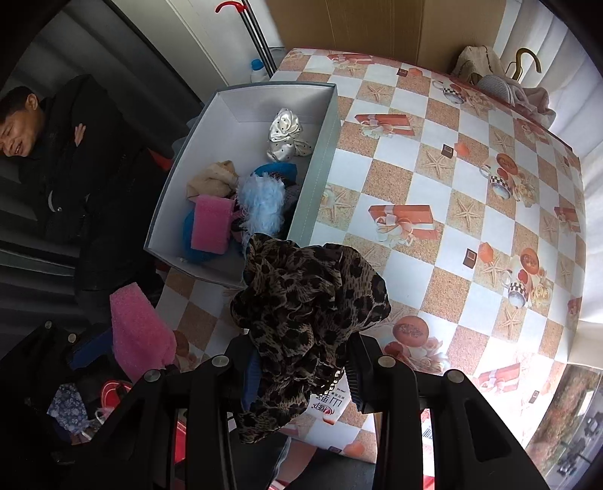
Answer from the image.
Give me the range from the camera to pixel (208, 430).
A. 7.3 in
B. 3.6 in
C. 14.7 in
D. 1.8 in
D
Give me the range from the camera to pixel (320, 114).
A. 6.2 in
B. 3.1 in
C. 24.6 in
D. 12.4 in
D
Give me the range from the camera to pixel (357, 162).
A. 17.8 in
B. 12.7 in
B
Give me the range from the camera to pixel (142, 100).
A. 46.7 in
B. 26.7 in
B
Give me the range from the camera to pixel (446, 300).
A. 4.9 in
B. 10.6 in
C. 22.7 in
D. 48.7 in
B
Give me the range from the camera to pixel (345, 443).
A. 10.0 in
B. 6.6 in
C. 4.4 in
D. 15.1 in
A
